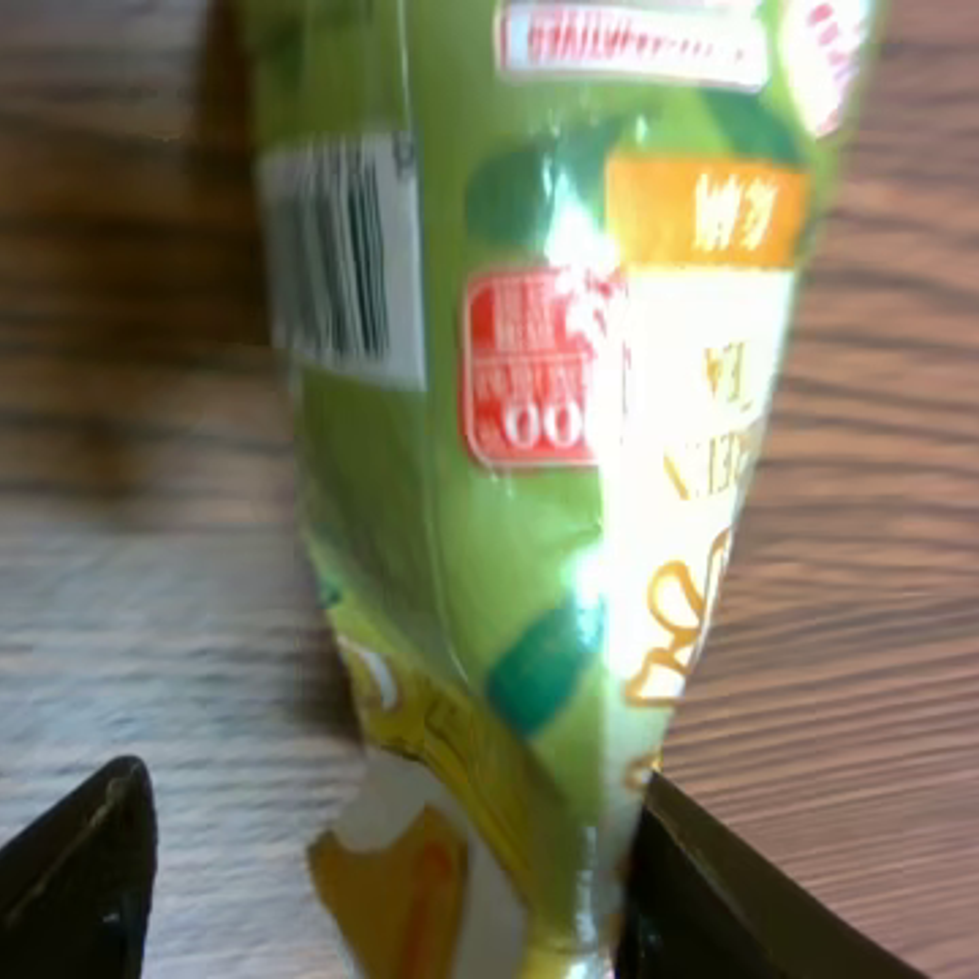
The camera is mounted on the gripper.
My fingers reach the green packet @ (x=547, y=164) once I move 1.3 cm to the right, 6.6 cm up and 0.5 cm back.
